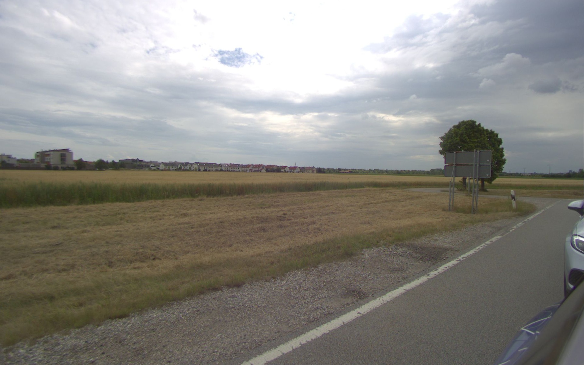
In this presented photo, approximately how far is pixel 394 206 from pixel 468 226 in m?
7.01

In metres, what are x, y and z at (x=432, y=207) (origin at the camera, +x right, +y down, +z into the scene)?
(7.42, 1.43, 15.55)

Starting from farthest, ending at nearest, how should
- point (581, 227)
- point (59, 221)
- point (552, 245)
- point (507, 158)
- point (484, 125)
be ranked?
point (507, 158), point (484, 125), point (59, 221), point (552, 245), point (581, 227)

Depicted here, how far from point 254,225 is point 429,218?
6881 millimetres

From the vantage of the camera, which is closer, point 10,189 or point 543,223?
point 543,223

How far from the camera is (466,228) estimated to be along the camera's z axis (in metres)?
9.03

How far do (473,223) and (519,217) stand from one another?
3.23m

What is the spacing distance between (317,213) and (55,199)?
39.4ft

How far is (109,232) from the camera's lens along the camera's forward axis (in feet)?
26.9

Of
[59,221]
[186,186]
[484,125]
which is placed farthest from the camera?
[484,125]

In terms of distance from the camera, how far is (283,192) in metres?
22.9

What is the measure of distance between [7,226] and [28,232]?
121 cm

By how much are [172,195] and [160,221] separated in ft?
27.3

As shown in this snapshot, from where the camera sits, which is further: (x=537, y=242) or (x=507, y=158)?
(x=507, y=158)

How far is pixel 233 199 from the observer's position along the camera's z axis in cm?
1777

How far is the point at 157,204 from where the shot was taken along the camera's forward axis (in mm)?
13901

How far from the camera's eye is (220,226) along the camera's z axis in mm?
9166

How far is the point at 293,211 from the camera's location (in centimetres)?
1292

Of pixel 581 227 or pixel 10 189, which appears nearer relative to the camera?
pixel 581 227

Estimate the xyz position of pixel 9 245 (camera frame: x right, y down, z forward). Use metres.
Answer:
(-5.76, 1.33, 6.25)

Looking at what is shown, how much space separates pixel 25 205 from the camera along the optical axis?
12556 mm

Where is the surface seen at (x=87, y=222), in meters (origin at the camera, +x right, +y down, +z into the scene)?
(-6.25, 1.31, 9.42)

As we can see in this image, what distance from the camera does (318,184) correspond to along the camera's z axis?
30.3 meters
